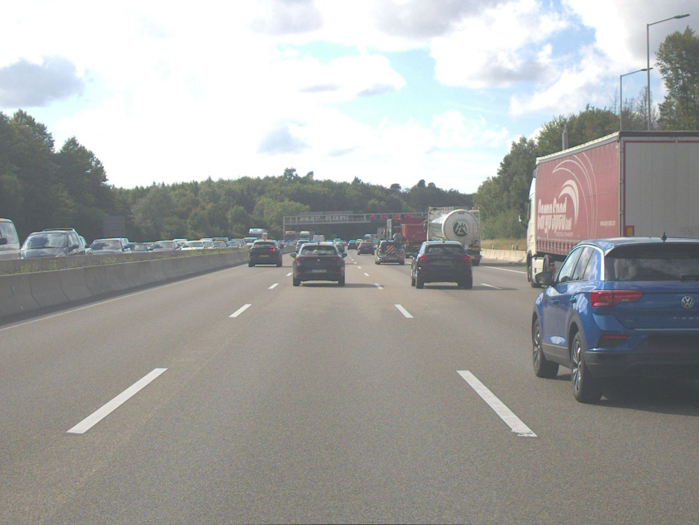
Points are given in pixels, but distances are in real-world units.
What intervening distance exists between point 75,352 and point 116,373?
333 centimetres

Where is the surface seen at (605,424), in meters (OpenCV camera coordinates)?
(2.10, 1.32, 12.30)

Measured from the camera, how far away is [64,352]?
65.8 feet

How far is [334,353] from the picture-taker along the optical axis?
20.1m

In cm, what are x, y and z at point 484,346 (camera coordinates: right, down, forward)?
(193, 119, 2140)

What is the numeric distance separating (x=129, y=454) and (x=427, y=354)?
9634 mm

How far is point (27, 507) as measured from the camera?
8.49m

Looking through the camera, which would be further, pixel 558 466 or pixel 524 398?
pixel 524 398

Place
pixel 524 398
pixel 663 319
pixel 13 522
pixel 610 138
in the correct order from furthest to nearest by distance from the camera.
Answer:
pixel 610 138, pixel 524 398, pixel 663 319, pixel 13 522

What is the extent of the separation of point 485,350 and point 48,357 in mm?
5839

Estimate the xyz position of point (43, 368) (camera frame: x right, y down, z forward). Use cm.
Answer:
(-359, 123, 1754)

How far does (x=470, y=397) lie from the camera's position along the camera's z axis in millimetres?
14500

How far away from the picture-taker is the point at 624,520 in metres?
8.13

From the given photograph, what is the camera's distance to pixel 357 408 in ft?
44.4

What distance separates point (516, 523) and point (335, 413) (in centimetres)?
516

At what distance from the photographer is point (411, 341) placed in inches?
883

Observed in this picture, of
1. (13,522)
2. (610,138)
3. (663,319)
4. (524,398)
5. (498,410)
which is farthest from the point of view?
(610,138)

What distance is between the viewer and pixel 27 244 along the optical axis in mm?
42866

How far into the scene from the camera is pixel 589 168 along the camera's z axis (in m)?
39.7

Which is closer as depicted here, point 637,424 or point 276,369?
point 637,424

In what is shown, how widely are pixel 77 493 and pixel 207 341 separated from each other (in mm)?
13099

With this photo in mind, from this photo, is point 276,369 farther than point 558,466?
Yes

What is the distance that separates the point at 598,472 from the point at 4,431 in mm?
4785
